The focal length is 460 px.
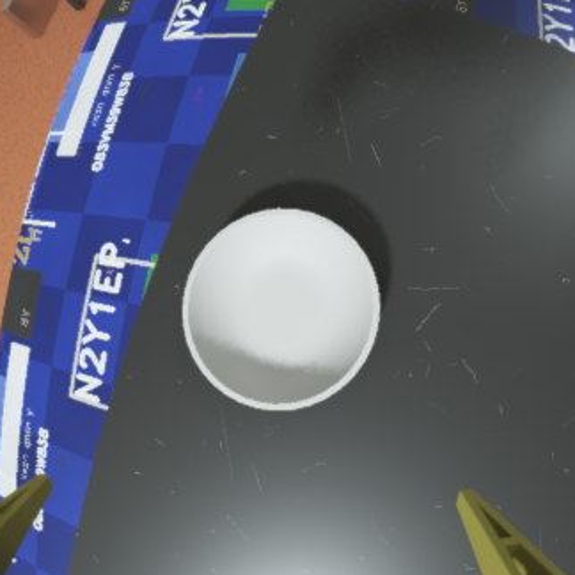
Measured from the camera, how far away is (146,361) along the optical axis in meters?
0.268

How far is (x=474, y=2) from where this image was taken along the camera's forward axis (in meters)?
0.257

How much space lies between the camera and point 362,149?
257 millimetres

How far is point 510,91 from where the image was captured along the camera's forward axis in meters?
0.243

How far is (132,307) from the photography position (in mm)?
275

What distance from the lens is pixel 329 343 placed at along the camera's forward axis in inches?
9.46

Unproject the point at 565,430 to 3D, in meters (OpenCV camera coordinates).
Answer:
(0.151, 0.075, 0.210)

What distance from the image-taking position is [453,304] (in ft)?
0.767

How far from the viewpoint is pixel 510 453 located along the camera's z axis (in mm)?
215

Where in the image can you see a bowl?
(281, 309)
